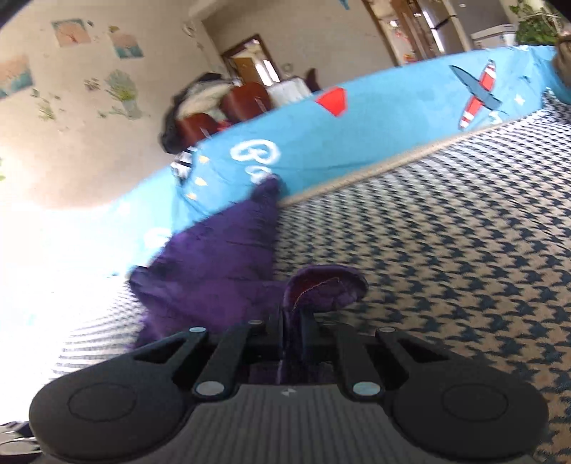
what depth is the doorway located at (249,64) at
Roughly is fine. Spell it out.

Twelve feet.

Relative to the camera, is the purple garment located at (213,264) farther off than point (75,287)?

No.

Tell me the distance from the camera to point (207,92). Roughly is fine. Spell it out.

Five feet.

Is the gap between the camera and point (126,112) smaller than 2 feet?

No.

Let me know the depth of point (346,40). Roughly is fine. Spell it out.

Ten feet.

